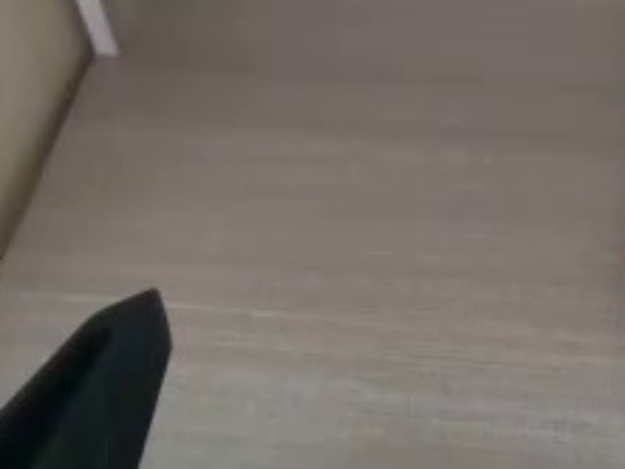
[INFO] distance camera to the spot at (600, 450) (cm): 43
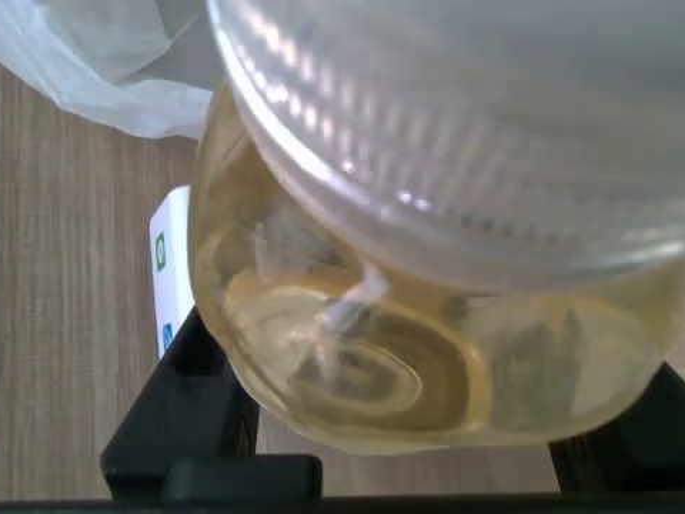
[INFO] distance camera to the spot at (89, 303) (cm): 23
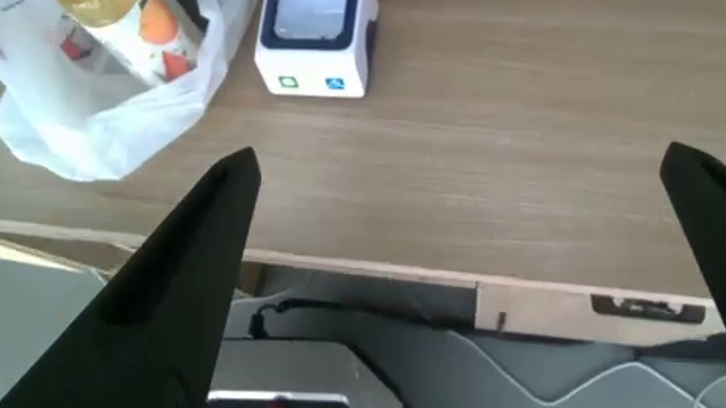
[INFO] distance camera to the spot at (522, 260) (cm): 43
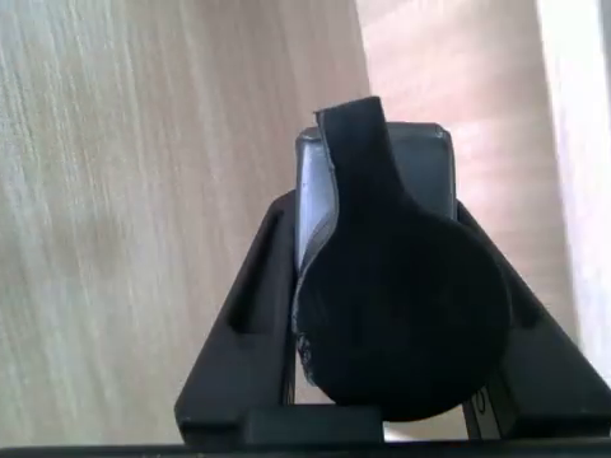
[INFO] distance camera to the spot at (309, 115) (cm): 42
